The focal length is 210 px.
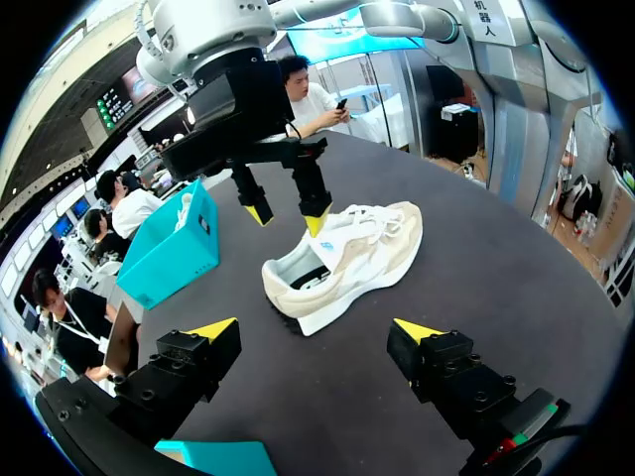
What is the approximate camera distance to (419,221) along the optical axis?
0.315 m

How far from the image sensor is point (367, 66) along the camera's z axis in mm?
2624

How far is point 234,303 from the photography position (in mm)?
385

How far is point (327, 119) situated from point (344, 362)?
3.346ft

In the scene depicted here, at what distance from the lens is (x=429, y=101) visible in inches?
54.88

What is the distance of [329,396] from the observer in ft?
0.729

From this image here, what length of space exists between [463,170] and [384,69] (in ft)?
6.062

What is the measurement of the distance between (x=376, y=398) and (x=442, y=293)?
0.586ft

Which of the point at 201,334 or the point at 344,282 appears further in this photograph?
the point at 344,282

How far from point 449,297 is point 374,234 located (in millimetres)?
154

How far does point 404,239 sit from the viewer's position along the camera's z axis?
295 mm

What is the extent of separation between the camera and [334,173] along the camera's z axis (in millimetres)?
623

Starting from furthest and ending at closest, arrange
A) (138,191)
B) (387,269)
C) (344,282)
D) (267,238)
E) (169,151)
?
(138,191) → (267,238) → (387,269) → (344,282) → (169,151)

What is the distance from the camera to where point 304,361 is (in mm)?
269

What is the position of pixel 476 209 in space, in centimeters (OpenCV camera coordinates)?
(34.4, -7.1, 34.8)

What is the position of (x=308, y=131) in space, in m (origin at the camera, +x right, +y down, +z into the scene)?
(-0.038, -0.579, 0.984)

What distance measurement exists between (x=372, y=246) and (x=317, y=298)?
0.100 m

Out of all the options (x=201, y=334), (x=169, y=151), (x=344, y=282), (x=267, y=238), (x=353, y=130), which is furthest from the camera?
(x=353, y=130)

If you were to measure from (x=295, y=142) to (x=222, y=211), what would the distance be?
63.5 centimetres

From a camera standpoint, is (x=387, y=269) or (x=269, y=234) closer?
(x=387, y=269)

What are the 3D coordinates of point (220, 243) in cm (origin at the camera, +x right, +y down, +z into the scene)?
(-26.9, 0.2, 55.5)

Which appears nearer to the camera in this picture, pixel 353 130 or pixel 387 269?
pixel 387 269

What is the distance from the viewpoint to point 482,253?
282mm
